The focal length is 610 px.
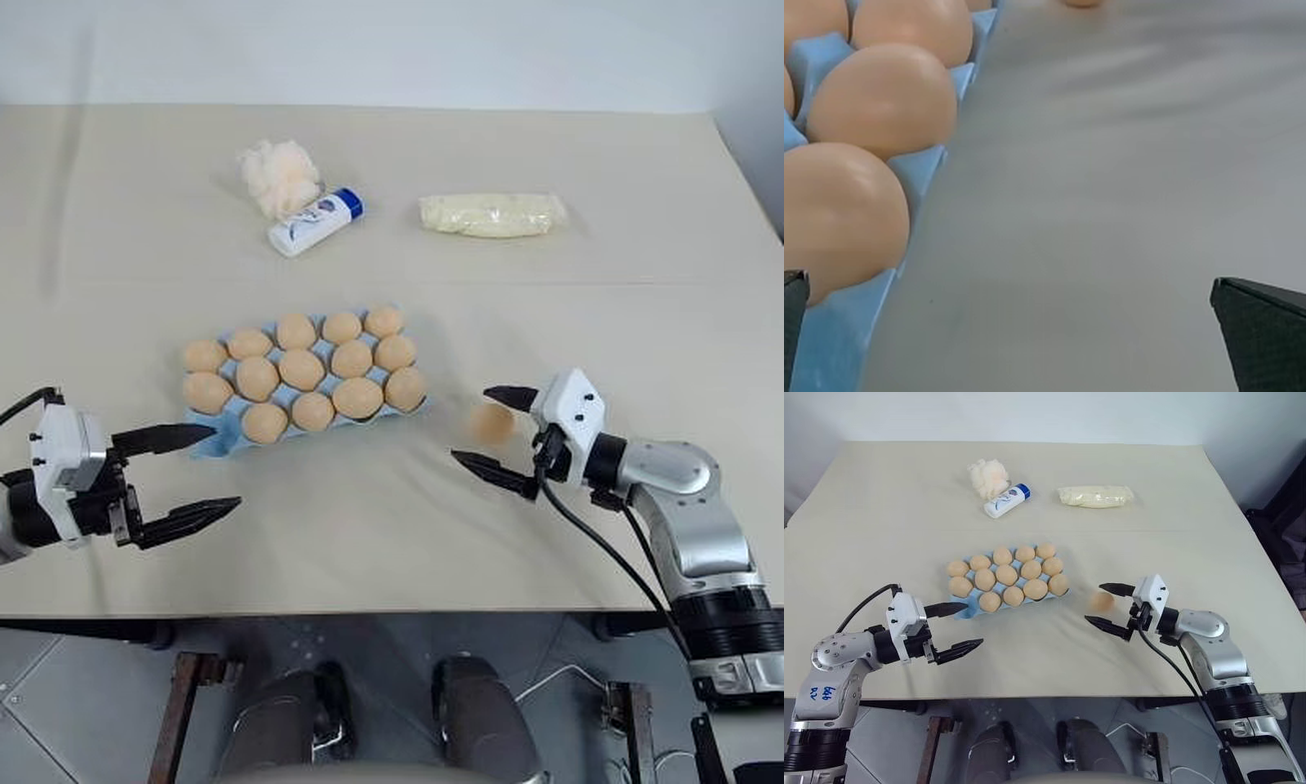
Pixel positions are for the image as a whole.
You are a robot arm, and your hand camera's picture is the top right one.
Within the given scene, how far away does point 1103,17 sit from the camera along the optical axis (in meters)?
0.315

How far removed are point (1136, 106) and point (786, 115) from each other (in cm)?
14.6

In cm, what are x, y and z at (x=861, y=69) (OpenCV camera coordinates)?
(-5.1, -3.5, 16.6)

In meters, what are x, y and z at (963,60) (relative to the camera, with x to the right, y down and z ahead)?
(-0.029, -0.048, 0.217)

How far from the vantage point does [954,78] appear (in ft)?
0.669

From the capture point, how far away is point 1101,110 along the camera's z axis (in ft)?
0.835

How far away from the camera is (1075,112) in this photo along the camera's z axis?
252mm

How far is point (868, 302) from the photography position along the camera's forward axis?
125 mm

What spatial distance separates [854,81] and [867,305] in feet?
0.227

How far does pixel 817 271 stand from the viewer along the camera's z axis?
0.125 m

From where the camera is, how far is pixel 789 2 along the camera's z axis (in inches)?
7.59

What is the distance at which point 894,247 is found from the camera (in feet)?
0.442

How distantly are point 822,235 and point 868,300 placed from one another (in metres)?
0.017

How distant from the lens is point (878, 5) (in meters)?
0.200

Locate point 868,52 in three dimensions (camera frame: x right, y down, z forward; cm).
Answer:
(-5.0, -4.1, 17.2)
